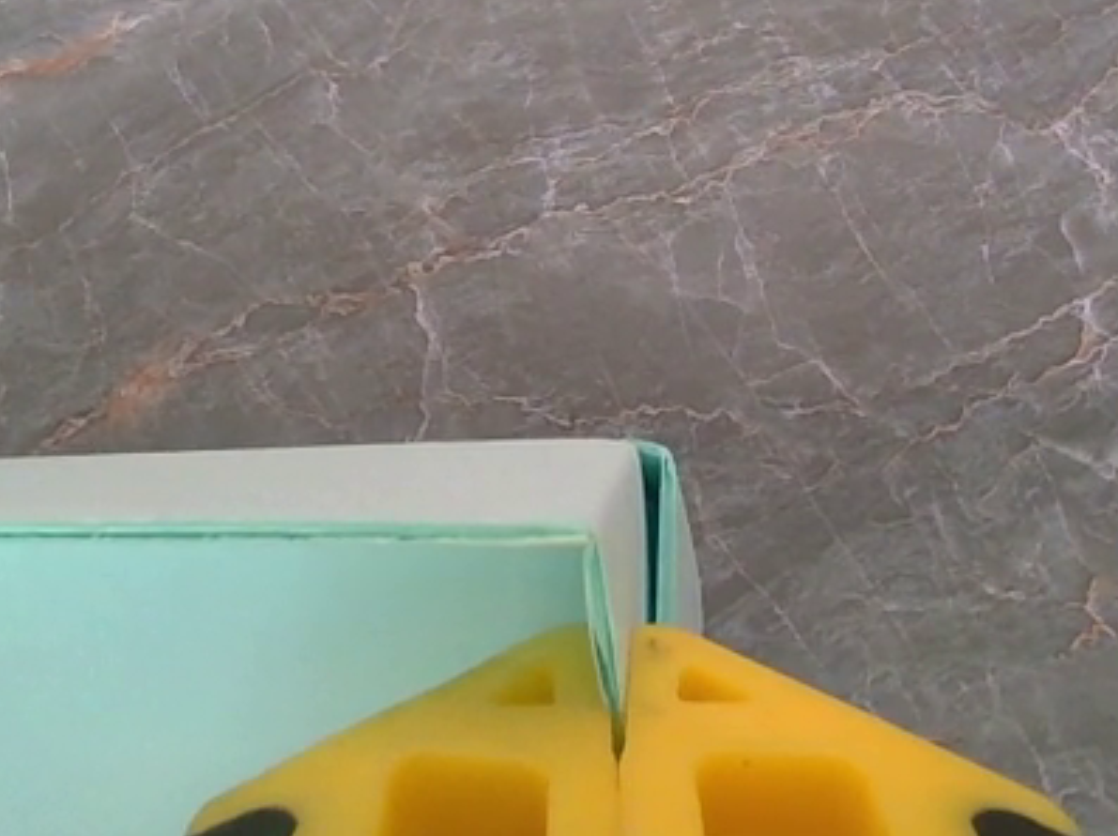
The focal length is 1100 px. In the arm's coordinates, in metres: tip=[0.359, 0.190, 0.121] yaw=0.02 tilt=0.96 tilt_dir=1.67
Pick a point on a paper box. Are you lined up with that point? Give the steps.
Paper box: pixel (142, 707)
Where the gripper would land, going straight down: (706, 782)
Error right in the picture: about -0.046 m
Error up in the picture: about -0.001 m
Picture right, in the arm's axes = (cos(yaw), sin(yaw)) = (cos(0.02), sin(0.02)) = (1.000, 0.020)
Picture up, in the arm's axes = (-sin(yaw), cos(yaw)) = (-0.020, 1.000)
Move = error right * picture right + error up * picture up = -0.046 * (1.000, 0.020) + (-0.001) * (-0.020, 1.000) = (-0.046, -0.002) m
Target = tip + move = (0.359, 0.190) + (-0.046, -0.002) = (0.313, 0.188) m
Distance to move = sqrt((-0.046)^2 + (-0.002)^2) = 0.046 m
Lined up (within 0.02 m)? 0.046 >= 0.02, so no
